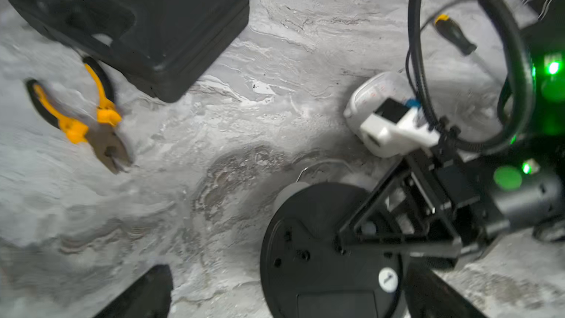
I can touch the battery cover near (336, 309) with my fingertips by moving 1.2 in right, 3.3 in down and 1.6 in forward.
